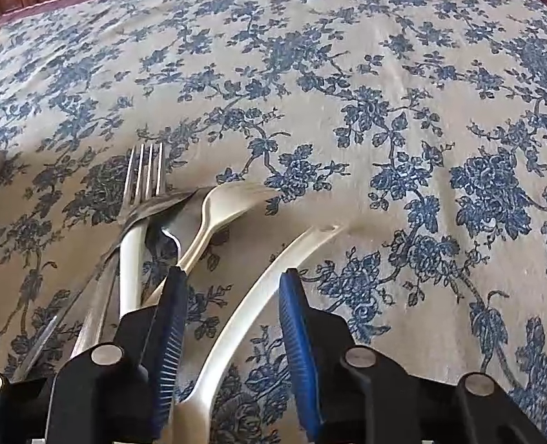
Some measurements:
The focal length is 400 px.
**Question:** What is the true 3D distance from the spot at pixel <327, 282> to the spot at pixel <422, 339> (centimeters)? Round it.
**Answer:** Approx. 5 cm.

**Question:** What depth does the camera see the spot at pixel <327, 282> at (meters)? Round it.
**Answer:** Approx. 0.18 m.

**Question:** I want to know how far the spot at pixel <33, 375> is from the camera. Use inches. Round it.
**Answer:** Approx. 6 in.

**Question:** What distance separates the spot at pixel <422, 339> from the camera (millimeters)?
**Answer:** Approx. 155 mm.

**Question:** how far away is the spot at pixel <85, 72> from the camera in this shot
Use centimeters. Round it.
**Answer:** Approx. 36 cm.

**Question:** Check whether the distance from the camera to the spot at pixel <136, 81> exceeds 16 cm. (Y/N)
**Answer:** Y.

